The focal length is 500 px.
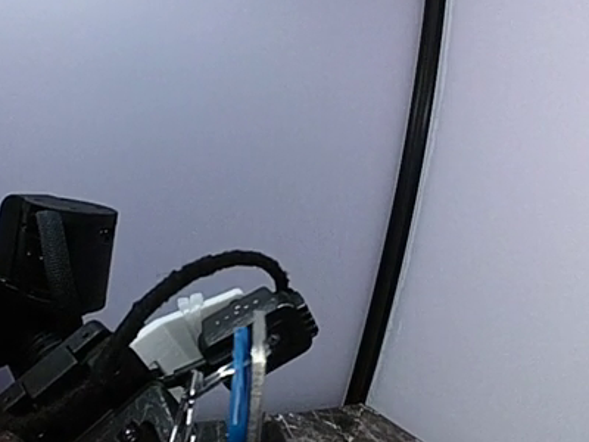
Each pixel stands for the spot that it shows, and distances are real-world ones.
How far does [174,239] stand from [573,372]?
594 millimetres

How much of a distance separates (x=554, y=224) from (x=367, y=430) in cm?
43.4

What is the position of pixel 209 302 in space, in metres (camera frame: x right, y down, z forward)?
(-0.041, 0.040, 0.243)

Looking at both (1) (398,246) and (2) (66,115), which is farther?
(1) (398,246)

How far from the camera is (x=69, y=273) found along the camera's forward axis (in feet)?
0.83

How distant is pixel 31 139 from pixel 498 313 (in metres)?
0.71

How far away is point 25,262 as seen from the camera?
0.25 m

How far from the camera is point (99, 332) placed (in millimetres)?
199

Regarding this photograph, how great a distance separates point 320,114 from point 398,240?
0.919ft

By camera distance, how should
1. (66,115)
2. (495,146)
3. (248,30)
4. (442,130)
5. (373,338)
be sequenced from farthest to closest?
(373,338)
(442,130)
(495,146)
(248,30)
(66,115)

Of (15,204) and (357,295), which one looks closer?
(15,204)

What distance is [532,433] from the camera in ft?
2.12

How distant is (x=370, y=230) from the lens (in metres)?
0.91

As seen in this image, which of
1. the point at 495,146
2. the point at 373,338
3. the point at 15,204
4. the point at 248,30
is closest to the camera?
the point at 15,204

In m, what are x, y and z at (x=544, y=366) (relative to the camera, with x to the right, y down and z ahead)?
(0.364, 0.211, 0.655)

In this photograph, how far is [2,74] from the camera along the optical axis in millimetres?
520

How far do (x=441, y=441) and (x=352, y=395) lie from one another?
21.4 cm

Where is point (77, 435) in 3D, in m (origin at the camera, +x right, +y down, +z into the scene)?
(-0.090, 0.093, 0.188)

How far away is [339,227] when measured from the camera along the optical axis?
860 millimetres

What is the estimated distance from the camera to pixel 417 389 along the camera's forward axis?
840 millimetres

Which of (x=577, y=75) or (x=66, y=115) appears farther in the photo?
(x=577, y=75)

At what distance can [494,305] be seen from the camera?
743 millimetres

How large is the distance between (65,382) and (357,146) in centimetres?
72.3
